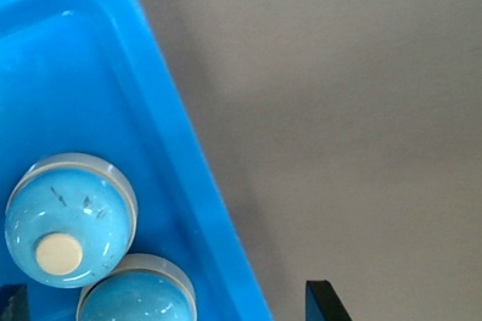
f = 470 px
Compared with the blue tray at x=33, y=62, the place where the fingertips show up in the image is lower.
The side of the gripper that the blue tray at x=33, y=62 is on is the left.
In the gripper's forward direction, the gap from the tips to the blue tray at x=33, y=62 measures 0.069 m.
